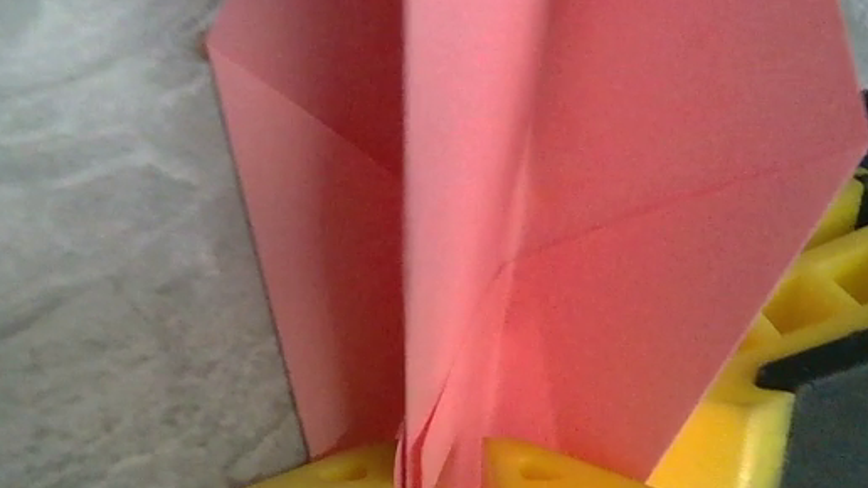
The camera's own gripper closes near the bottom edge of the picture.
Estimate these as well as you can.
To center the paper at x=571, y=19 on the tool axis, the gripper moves 0.6 in right and 2.4 in up.
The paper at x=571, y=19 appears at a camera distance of 3.0 in.
